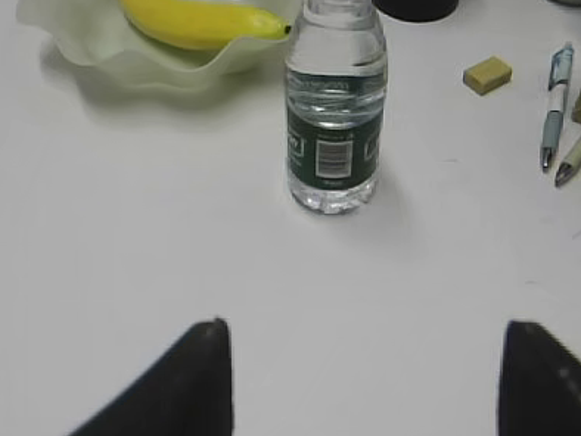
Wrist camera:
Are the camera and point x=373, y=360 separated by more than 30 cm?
Yes
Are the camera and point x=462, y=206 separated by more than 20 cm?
Yes
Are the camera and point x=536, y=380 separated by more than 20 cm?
No
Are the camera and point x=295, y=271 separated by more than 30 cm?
Yes
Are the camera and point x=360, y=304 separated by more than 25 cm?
Yes
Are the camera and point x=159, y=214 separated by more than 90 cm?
No
